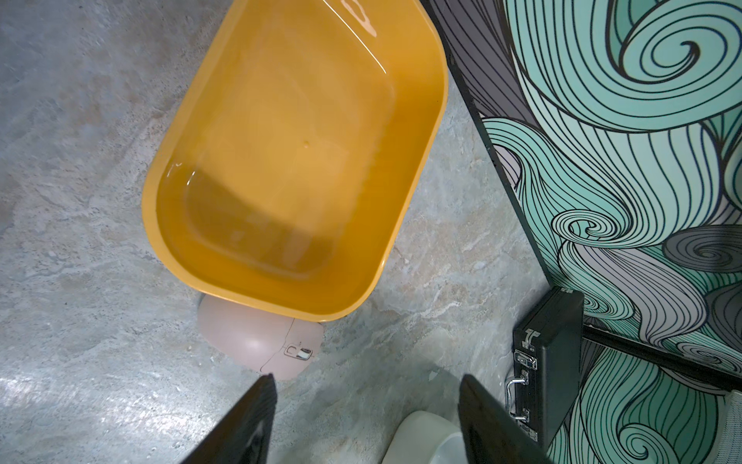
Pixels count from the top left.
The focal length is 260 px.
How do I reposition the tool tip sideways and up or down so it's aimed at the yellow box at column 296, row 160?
6.1cm to the left / 4.1cm up

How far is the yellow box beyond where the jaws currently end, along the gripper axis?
~17.2cm

